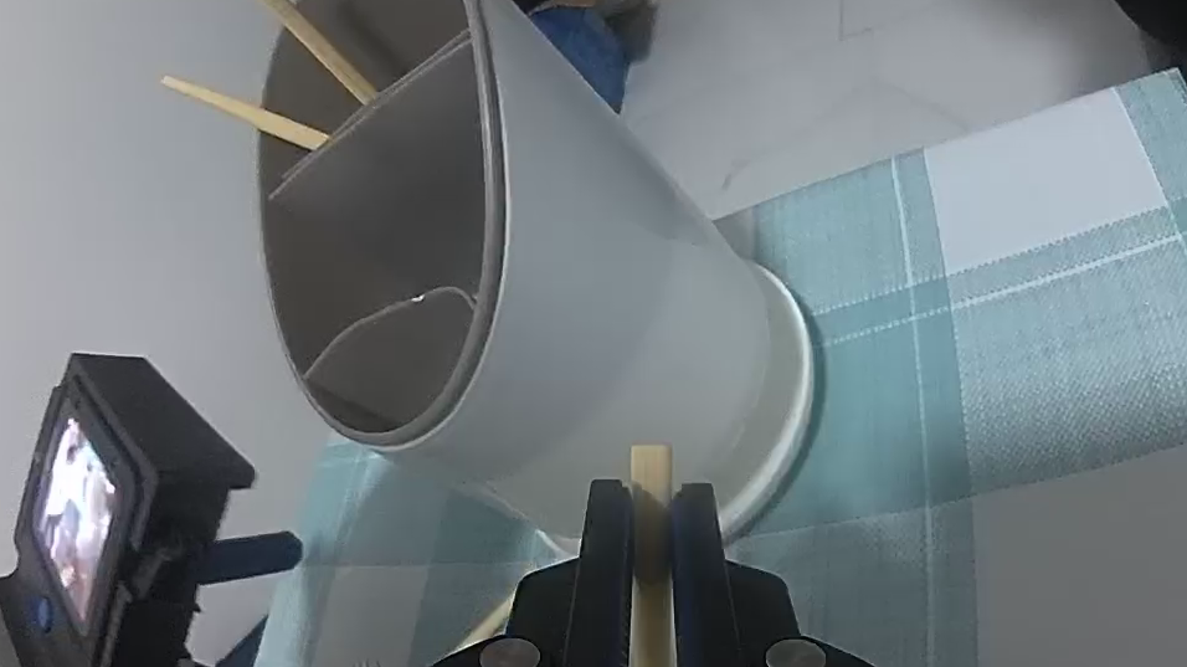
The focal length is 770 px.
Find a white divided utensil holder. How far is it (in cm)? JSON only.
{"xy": [504, 301], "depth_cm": 15.0}
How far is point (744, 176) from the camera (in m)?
1.021
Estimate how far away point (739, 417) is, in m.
0.206
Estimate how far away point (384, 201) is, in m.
0.194
